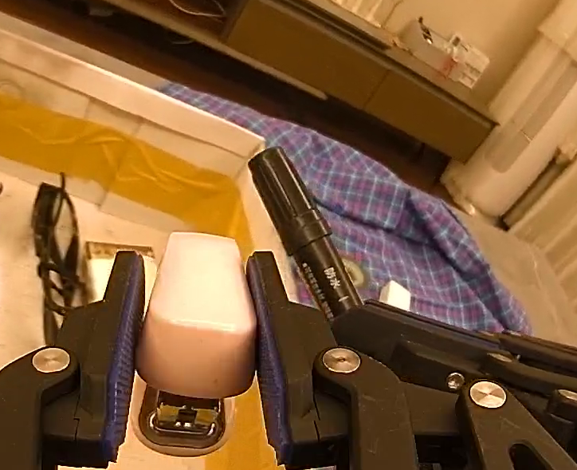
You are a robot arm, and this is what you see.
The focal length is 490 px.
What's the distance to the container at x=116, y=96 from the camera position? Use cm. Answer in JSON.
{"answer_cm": 31.4}
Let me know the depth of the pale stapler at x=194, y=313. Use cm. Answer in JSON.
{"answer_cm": 9.9}
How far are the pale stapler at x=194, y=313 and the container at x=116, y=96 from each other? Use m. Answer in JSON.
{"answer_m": 0.260}
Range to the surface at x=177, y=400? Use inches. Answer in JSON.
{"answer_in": 4.0}
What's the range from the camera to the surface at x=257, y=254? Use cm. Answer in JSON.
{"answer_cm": 12.1}
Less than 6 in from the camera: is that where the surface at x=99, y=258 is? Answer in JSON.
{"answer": false}
